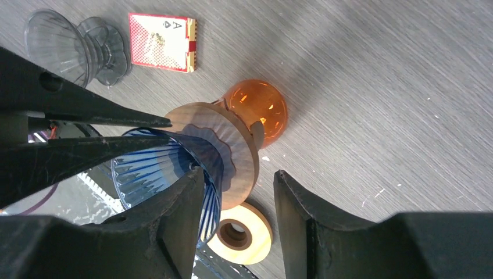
**How far forward until the jaws are level with the filter seen at [157, 157] (centimeters)?**
About 3.5 cm, forward only.

**does the wooden collar seen at [232, 151] fall within 9.5 cm of gripper tips
Reply YES or NO.**
YES

**side-to-side offset of the filter seen at [157, 157] from fingertips
Use centimeters.**
About 6.4 cm to the left, I think.

